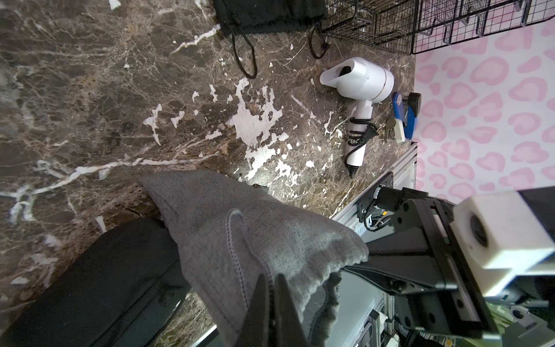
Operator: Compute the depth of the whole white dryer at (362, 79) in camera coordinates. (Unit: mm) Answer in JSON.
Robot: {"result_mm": 344}
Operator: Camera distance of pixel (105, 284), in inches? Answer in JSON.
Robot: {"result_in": 6.3}
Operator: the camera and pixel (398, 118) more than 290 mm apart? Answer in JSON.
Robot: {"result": true}
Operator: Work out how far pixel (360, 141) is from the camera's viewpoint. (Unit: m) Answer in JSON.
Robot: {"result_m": 0.410}
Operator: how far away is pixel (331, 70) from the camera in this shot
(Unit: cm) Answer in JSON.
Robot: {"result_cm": 34.7}
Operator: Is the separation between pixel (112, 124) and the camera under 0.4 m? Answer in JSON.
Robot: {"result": true}
